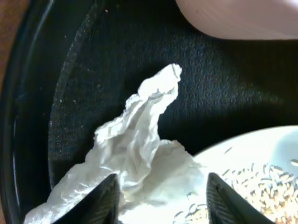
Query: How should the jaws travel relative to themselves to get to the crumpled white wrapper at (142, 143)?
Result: left 11 millimetres; up 9 millimetres; forward 20 millimetres
